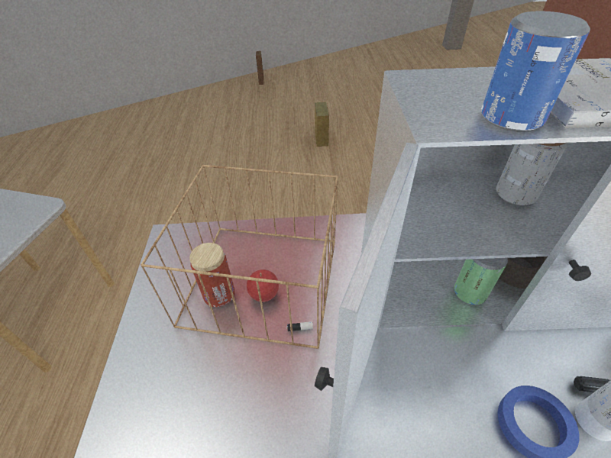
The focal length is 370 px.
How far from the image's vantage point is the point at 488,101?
44.1cm

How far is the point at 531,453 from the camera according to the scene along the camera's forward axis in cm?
54.8

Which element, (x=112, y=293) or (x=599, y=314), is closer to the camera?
(x=599, y=314)

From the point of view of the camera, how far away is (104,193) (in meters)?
2.013

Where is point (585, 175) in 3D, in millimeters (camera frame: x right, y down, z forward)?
(537, -102, 705)

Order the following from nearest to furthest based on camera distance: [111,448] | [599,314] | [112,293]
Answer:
[111,448], [599,314], [112,293]

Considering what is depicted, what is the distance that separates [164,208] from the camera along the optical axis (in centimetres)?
191.2

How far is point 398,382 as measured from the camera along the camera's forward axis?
64.7cm

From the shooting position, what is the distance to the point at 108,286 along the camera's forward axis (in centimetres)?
156.6

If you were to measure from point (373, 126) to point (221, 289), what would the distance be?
2.002 meters

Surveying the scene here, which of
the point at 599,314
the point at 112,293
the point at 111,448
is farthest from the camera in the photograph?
the point at 112,293

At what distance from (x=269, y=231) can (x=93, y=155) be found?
189.2 cm

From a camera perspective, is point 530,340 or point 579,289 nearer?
point 579,289

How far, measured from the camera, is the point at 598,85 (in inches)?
18.51

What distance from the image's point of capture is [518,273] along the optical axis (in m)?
0.751

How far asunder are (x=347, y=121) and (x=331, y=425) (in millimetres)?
2279

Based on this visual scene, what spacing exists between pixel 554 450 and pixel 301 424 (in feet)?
1.255

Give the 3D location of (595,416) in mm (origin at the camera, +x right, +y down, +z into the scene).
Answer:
(442, 286, 560)

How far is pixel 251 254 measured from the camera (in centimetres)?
86.6

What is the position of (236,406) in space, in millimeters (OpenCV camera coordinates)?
(-118, 302, 625)

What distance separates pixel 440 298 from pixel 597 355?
28.5cm

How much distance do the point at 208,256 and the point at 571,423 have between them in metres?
0.659
